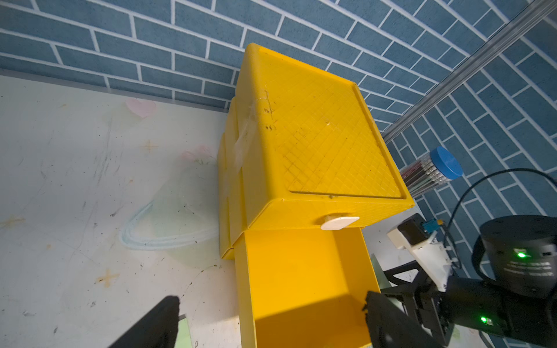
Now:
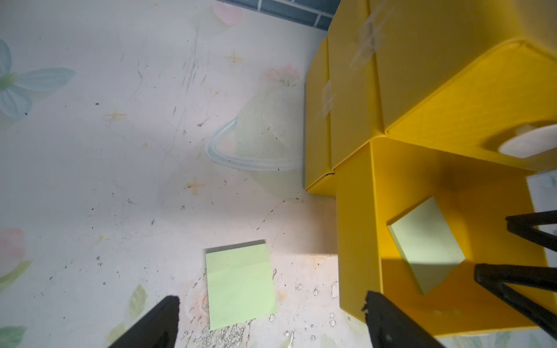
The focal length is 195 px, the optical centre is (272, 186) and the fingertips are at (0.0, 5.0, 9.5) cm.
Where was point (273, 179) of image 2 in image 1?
[191, 252]
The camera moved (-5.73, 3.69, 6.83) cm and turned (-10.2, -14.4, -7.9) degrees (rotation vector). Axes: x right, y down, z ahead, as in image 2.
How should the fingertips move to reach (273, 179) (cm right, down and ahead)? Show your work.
Match in image 1: (191, 252)
Lens distortion: small
With the camera's turn undone = (191, 252) rotated by (10.2, 14.4, 7.9) degrees = (241, 205)
Parallax in x = 241 - 273 = -32 px
Pixels from centre = 241 - 272 = -31 px
Depth = (focal length × move right - pixels from centre × move ahead) / parallax = (195 × (-5.73) - (-31) × 6.83) / (-32) = (-1117.35 - (-211.73)) / (-32) = -905.62 / (-32) = 28.3 cm
Right of the camera = (x - centre x) × depth / focal length = (273 - 272) × 28.3 / 195 = 0.1 cm
Down from the camera = (y - centre y) × depth / focal length = (179 - 186) × 28.3 / 195 = -1.0 cm
Offset = (right, down, depth) - fingertips = (0.1, -1.0, 28.3) - (0.0, 5.0, 9.5) = (0.1, -6.0, 18.8) cm
Between the fingers? no
